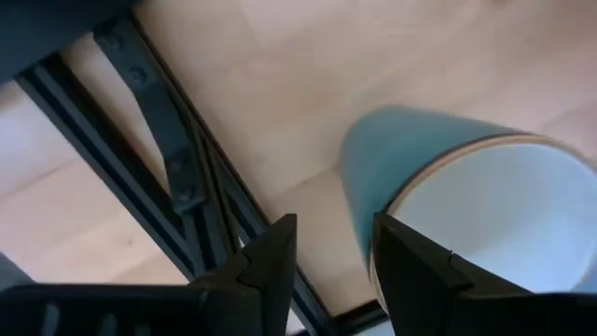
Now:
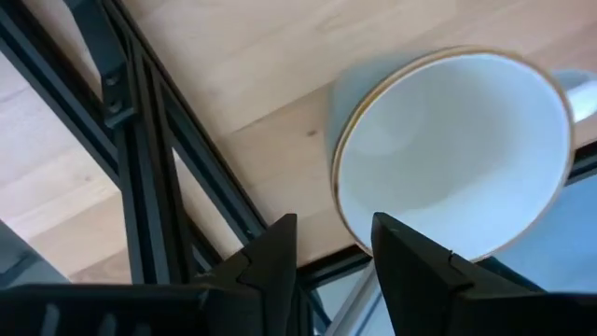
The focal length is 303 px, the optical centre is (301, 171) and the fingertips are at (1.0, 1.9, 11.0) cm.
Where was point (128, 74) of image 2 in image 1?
[193, 160]
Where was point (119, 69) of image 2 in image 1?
[182, 151]
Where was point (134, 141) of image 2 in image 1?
[204, 228]
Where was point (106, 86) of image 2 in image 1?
[172, 171]
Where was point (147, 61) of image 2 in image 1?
[203, 136]
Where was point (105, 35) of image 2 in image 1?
[168, 117]
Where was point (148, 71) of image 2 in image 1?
[206, 148]
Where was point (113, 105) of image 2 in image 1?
[183, 193]
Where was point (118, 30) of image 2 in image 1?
[178, 108]
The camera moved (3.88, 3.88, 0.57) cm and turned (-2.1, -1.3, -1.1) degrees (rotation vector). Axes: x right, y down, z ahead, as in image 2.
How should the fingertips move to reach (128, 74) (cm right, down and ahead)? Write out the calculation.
In image 1: (193, 160)
Lens distortion: small
With the camera's turn undone = (193, 160) rotated by (2.1, 1.3, 1.1) degrees = (201, 147)
Parallax in x = 201 - 128 = 73 px
Pixels from centre = 201 - 301 = -100 px
Depth = (focal length * move right - pixels from centre * move ahead) / parallax = (303 * 3.88 - (-100) * 0.57) / 73 = (1175.64 - (-57)) / 73 = 1232.64 / 73 = 16.9 cm
Right of the camera = (x - centre x) * depth / focal length = (128 - 301) * 16.9 / 303 = -9.6 cm
Down from the camera = (y - centre y) * depth / focal length = (74 - 171) * 16.9 / 303 = -5.4 cm
Offset = (right, down, depth) - fingertips = (-9.6, -5.4, 16.9) - (1.0, 1.9, 11.0) = (-10.6, -7.3, 5.9) cm
Would closing now pinch that exact spot? no
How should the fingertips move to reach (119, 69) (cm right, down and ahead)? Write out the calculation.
In image 1: (182, 151)
Lens distortion: small
With the camera's turn undone = (182, 151) rotated by (2.1, 1.3, 1.1) degrees = (190, 138)
Parallax in x = 190 - 119 = 71 px
Pixels from centre = 190 - 301 = -111 px
Depth = (focal length * move right - pixels from centre * move ahead) / parallax = (303 * 3.88 - (-111) * 0.57) / 71 = (1175.64 - (-63.27)) / 71 = 1238.91 / 71 = 17.4 cm
Right of the camera = (x - centre x) * depth / focal length = (119 - 301) * 17.4 / 303 = -10.5 cm
Down from the camera = (y - centre y) * depth / focal length = (69 - 171) * 17.4 / 303 = -5.9 cm
Offset = (right, down, depth) - fingertips = (-10.5, -5.9, 17.4) - (1.0, 1.9, 11.0) = (-11.5, -7.8, 6.4) cm
Would closing now pinch that exact spot? no
